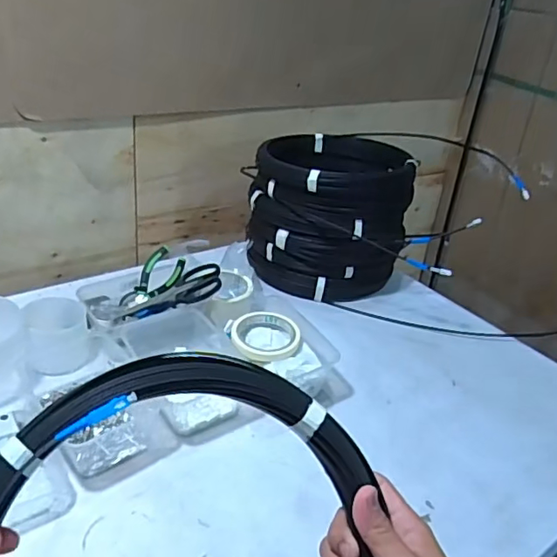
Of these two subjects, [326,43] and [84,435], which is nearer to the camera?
[84,435]

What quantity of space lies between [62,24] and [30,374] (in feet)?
1.766

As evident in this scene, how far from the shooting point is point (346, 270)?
932 mm

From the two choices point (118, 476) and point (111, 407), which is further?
point (118, 476)

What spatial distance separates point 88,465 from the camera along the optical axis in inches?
24.23

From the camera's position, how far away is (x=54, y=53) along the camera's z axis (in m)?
0.868

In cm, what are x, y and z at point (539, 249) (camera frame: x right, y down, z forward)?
(68.4, -7.7, 144.7)

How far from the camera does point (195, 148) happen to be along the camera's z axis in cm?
111.1

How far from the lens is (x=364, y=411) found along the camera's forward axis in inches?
29.10

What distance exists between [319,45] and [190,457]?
889 mm

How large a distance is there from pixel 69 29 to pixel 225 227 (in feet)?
1.622

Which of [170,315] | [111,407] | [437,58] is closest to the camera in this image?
[111,407]

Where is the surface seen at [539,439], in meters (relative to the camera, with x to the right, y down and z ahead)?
(0.337, 0.208, 0.713)

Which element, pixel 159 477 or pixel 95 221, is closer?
pixel 159 477

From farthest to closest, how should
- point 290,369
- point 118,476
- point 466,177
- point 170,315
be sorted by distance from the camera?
1. point 466,177
2. point 170,315
3. point 290,369
4. point 118,476

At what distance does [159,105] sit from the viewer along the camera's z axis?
102.4 centimetres

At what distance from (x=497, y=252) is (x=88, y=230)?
1.088 metres

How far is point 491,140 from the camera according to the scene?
1480 mm

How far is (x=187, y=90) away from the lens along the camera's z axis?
1050mm

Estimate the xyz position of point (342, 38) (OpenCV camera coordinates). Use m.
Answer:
(0.138, -0.514, 1.183)

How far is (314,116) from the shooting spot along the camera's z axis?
123.5 centimetres

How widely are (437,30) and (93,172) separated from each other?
88.0 centimetres

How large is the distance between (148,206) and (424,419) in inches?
26.41
